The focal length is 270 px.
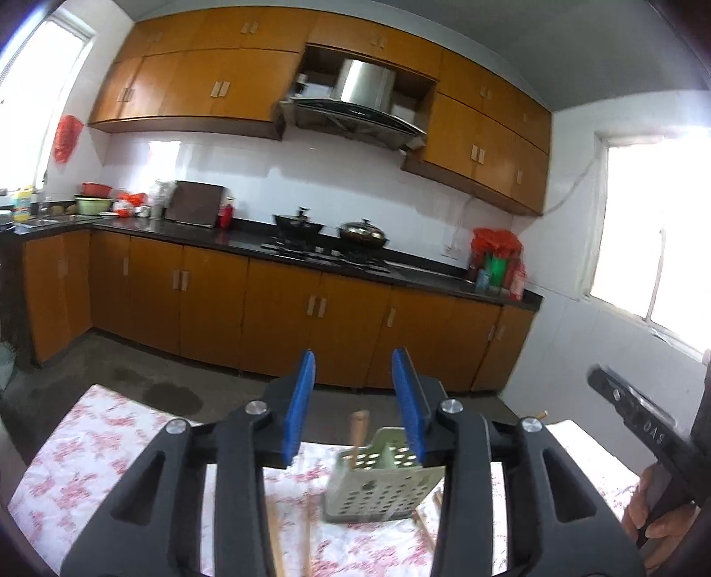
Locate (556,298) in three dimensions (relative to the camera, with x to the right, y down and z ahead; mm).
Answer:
(1385, 63, 1498)

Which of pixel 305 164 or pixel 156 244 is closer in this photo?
pixel 156 244

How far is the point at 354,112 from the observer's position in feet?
4.131

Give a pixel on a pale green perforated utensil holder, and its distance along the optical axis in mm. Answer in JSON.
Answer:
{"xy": [381, 484], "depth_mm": 229}

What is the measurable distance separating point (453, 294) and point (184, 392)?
156.2cm

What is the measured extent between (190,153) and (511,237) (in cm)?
252.0

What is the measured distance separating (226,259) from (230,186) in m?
0.721

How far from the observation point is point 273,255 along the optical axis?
4.161 feet

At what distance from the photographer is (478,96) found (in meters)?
1.382

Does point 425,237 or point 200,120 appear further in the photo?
point 425,237

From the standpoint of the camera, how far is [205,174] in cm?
158.2

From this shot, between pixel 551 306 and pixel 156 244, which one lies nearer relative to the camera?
pixel 156 244

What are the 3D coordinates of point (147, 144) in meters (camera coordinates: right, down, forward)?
(-1.587, -1.117, 1.417)

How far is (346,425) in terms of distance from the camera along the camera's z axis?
126.2 cm

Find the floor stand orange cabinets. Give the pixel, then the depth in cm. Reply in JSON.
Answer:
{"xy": [284, 306], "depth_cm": 134.6}

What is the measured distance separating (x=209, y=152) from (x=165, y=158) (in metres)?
0.378

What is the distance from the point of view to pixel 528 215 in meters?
1.835

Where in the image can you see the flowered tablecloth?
(89, 462)

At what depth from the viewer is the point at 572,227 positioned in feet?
4.598

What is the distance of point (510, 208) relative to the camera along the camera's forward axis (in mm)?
1886
